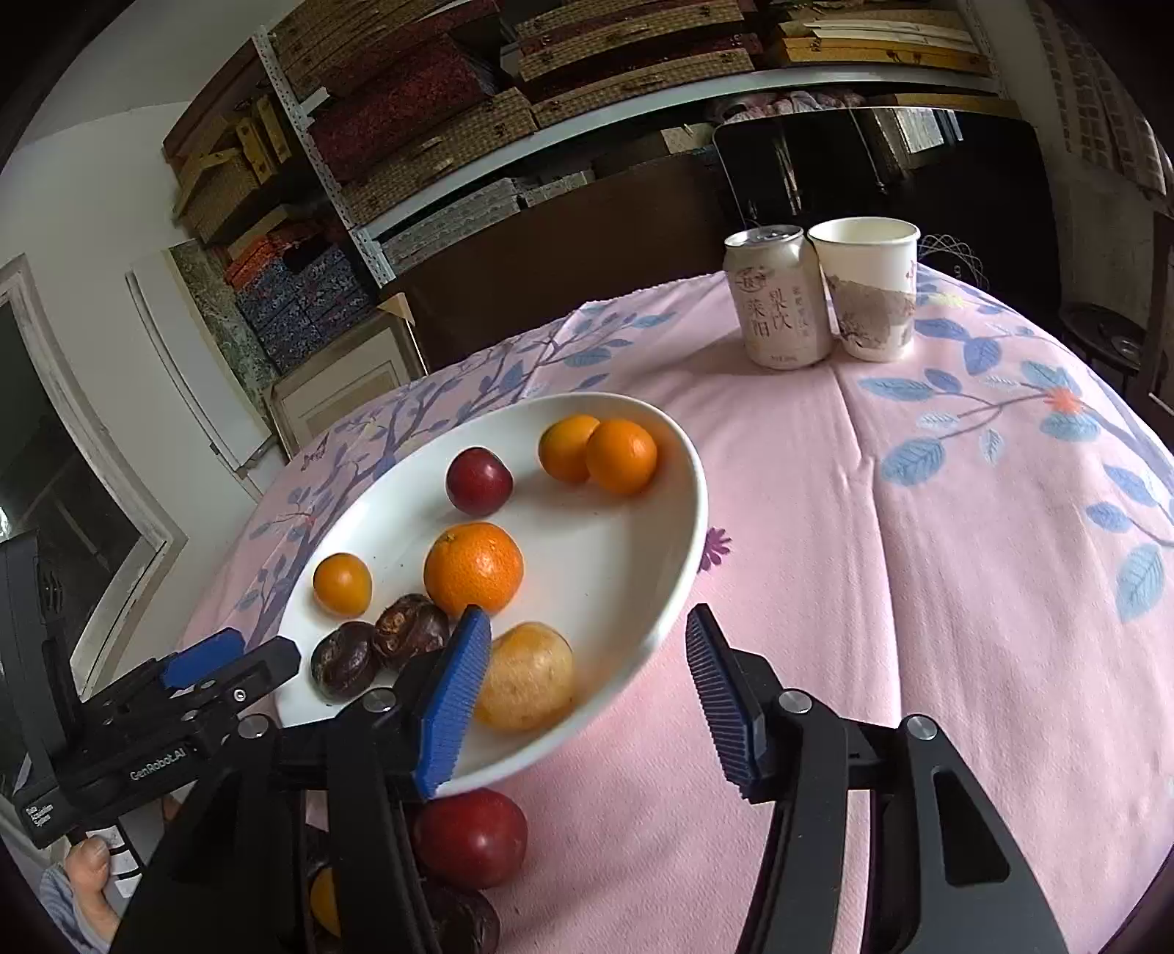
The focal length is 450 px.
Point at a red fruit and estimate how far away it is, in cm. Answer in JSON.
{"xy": [478, 481], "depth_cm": 25.2}
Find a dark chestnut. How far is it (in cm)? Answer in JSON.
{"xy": [344, 664], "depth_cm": 18.6}
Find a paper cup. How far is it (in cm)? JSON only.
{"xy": [866, 256], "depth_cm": 19.0}
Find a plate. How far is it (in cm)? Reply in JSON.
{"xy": [609, 564], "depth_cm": 20.5}
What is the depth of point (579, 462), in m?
0.241
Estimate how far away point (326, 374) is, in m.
1.138
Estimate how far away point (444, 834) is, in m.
0.108
